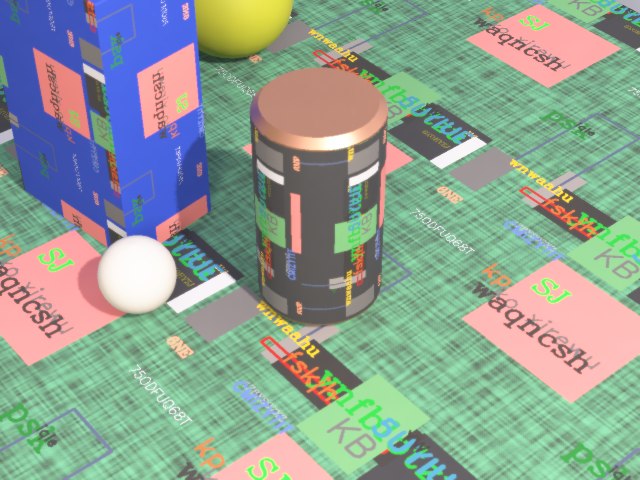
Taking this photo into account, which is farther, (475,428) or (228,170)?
(228,170)

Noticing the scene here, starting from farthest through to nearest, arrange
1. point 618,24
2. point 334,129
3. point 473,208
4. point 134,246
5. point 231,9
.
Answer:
point 618,24
point 231,9
point 473,208
point 134,246
point 334,129

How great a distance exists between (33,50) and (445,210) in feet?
0.812

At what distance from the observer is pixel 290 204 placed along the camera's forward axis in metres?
0.597

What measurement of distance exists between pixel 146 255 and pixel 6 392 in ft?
0.318

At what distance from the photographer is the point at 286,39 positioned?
0.860 meters

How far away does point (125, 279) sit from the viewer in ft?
2.075

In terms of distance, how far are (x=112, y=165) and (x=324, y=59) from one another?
23.9cm

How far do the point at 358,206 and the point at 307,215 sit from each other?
0.025 meters

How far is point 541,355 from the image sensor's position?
0.636m

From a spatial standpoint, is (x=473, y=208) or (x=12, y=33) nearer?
(x=12, y=33)

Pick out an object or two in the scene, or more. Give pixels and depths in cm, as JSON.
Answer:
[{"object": "ball", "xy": [136, 274], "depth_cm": 63.2}]

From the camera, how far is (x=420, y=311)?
0.660 meters

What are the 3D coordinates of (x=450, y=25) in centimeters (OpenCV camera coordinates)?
(9.1, -15.0, 87.3)

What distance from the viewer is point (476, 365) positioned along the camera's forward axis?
0.631 meters

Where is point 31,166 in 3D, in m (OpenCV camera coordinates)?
(-0.165, -0.042, 0.714)

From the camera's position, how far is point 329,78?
1.996 ft

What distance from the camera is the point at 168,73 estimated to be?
641 mm
